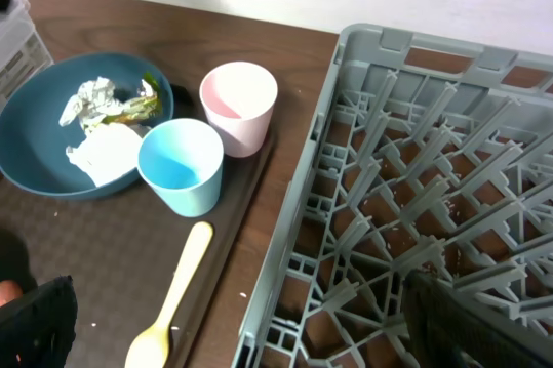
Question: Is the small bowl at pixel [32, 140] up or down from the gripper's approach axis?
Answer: down

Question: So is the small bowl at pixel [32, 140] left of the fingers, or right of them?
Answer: left

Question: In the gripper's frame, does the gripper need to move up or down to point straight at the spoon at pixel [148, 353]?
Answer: down

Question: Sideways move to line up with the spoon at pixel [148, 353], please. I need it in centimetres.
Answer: 7.4 centimetres to the left

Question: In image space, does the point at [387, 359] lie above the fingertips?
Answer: no

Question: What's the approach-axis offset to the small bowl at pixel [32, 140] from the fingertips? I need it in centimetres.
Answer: 30.6 centimetres

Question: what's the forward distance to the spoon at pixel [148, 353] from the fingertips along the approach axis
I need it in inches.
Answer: 5.0 inches

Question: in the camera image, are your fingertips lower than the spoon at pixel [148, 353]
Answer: no

